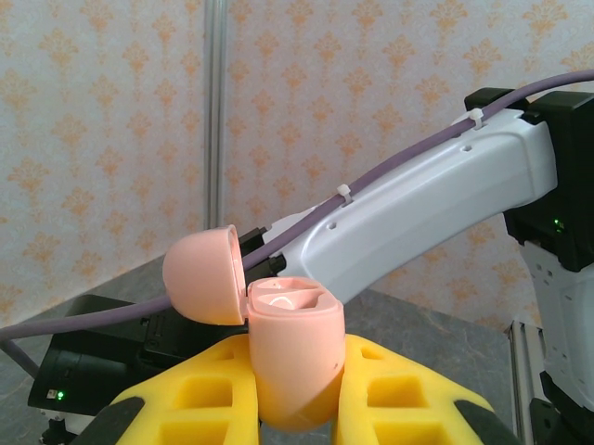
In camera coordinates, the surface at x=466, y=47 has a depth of 62.1 cm.
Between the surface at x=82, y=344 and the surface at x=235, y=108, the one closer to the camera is the surface at x=82, y=344.
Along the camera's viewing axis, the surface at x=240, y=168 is 90.3 cm out.
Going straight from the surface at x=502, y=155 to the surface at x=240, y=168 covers 74.2 cm.
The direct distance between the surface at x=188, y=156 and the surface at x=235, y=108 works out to 15.8 cm.
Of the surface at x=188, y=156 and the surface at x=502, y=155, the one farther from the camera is the surface at x=188, y=156.
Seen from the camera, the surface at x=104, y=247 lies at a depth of 71.3 cm.
